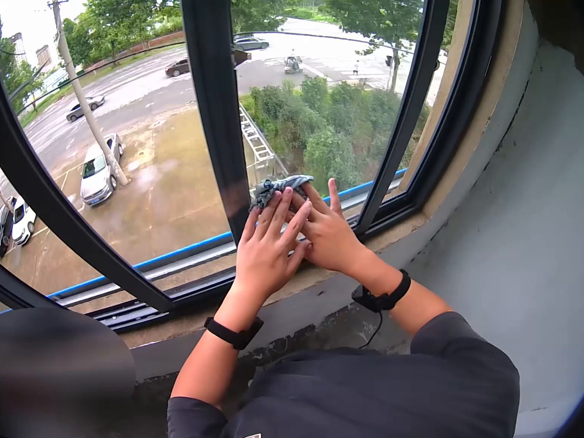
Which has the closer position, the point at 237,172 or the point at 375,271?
the point at 237,172

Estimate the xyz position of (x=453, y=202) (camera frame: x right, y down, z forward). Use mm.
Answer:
(858, -76, 1008)

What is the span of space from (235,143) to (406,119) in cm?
30.9

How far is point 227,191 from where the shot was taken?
0.340m

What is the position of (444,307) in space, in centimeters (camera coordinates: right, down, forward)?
(29.7, 17.4, 35.5)

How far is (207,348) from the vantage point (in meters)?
0.303

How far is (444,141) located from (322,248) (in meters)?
0.505

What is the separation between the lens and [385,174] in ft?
1.571

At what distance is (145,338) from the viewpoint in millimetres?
492

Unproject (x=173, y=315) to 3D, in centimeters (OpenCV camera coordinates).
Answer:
(-32.4, 27.1, 54.2)

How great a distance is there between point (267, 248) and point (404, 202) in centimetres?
60.3

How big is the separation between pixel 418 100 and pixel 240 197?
362 millimetres

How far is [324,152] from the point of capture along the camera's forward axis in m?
5.168

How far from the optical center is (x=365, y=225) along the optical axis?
0.657 metres

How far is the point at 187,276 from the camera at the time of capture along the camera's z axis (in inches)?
24.69

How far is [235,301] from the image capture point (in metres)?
0.340

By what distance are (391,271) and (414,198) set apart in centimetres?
46.9

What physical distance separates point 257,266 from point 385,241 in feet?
1.673

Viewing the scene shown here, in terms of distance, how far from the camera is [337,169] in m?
5.013
